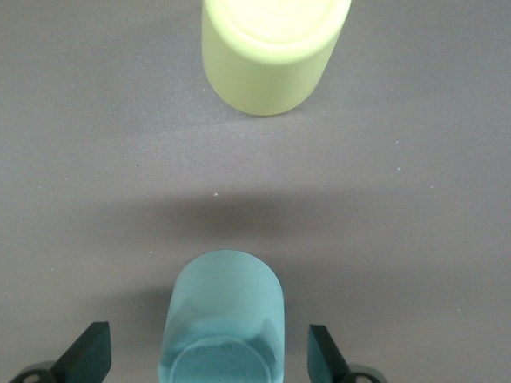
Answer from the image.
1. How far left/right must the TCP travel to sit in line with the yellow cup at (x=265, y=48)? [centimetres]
2 cm to the right, more or less.
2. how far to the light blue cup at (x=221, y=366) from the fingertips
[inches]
It measures 1 in.
